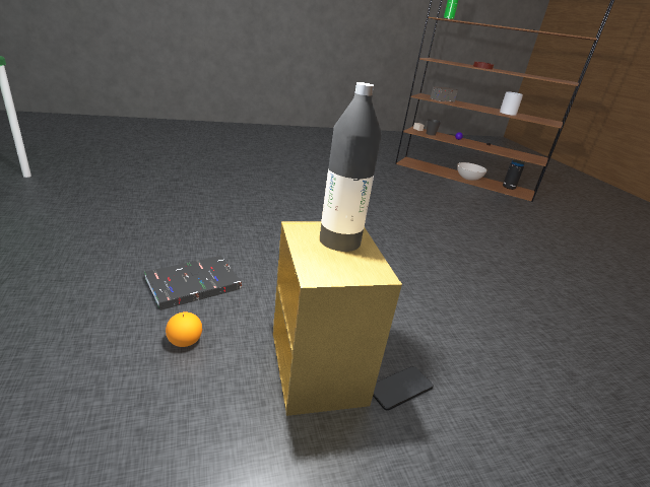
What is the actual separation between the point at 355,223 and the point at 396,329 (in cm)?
46.6

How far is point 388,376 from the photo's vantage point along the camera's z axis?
3.163 ft

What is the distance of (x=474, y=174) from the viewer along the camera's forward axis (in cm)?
229.7

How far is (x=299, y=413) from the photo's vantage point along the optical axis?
0.85 m

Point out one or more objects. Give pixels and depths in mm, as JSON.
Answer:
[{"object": "phone", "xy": [400, 388], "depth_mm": 939}, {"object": "book", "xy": [191, 281], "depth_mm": 1164}, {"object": "bottle", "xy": [350, 172], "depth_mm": 730}]

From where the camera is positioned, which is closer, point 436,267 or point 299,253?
point 299,253

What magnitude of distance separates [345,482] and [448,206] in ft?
4.91

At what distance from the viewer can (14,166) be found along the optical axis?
1763 millimetres

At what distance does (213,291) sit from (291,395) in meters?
0.45

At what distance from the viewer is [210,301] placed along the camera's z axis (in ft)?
3.73

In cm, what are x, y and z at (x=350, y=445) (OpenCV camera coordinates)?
(5.2, 40.3, 80.5)

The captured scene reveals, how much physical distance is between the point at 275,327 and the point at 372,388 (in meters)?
0.30

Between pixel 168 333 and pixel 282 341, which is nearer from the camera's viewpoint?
pixel 168 333

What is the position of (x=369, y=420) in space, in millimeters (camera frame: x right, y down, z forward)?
(94, 378, 862)

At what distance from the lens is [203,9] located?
248.3cm

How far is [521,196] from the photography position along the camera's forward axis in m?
2.23

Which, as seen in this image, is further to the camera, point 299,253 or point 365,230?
point 365,230

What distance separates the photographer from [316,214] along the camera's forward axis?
5.631 ft
